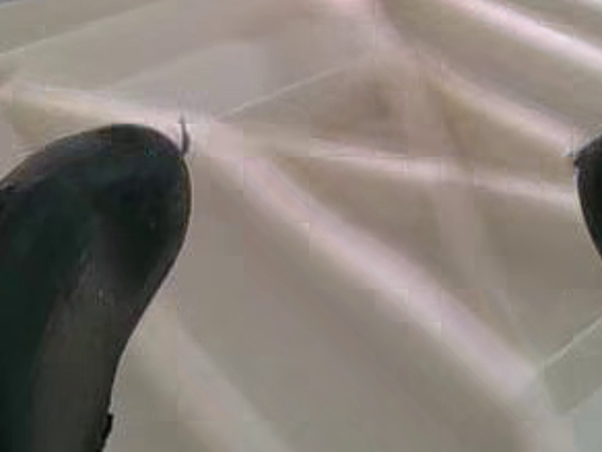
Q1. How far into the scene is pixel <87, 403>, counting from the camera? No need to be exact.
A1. ~3 in

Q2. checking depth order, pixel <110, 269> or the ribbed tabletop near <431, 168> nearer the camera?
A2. Pixel <110, 269>

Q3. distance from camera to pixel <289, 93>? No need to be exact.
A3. ~16 in

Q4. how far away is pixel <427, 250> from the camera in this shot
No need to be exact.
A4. ~12 in

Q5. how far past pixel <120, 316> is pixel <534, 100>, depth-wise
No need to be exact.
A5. ~12 in

